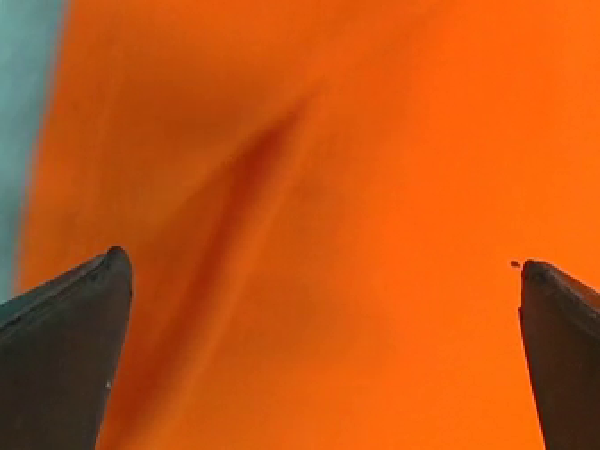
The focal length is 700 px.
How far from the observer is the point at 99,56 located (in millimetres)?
209

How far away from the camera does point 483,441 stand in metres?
0.337

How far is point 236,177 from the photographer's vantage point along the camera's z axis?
240 millimetres

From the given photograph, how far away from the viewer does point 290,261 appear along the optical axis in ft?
0.847

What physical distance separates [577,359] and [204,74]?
0.151m

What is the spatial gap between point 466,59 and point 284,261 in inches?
4.05

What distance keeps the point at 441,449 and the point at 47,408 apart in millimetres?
250

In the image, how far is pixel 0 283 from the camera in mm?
223

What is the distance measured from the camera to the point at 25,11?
199 millimetres

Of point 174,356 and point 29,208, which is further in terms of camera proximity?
point 174,356

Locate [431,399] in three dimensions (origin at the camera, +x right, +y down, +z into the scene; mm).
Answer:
(59, 78, 313)

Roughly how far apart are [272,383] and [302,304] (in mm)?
34

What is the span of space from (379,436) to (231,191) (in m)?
0.136

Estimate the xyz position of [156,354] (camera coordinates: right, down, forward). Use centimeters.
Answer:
(-5.0, 4.5, 25.2)

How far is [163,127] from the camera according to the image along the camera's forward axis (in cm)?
22.3

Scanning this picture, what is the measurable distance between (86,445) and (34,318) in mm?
34

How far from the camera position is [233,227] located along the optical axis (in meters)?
0.246

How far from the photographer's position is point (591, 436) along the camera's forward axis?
0.340 ft

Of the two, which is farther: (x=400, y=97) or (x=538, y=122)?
(x=538, y=122)

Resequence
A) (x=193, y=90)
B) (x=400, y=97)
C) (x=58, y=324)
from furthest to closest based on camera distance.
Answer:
(x=400, y=97)
(x=193, y=90)
(x=58, y=324)

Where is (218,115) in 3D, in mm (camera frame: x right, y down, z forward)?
(-26, -36, 228)

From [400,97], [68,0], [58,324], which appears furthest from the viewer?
[400,97]

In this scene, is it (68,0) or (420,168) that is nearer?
(68,0)
